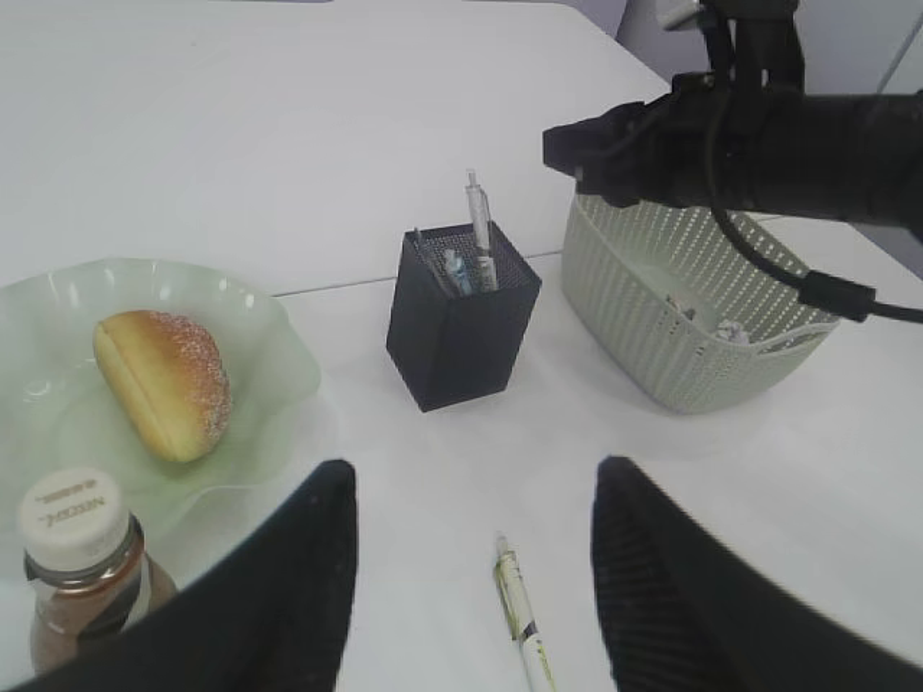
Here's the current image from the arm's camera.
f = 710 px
Q1. In the camera's picture, would you move the gripper up or down to point at the bottle at [91, 573]?
A1. down

Q2. What side-to-side motion aligns the claw with the black pen holder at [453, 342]? A rough figure will do. Don't use digits.
A2. left by one centimetre

Q3. Along the line the hand is pointing, how far ahead of the fingertips does the bottle at [91, 573] lie? A rough figure will do. Don't use digits.
A3. nine centimetres

Q4. What distance along the pointing axis separates the jaws from the black pen holder? A rough figure will do. Don't use digits.
A4. thirty-three centimetres

Q5. Relative to where the hand is now, is the bottle at [91, 573] left or right?
A5. left

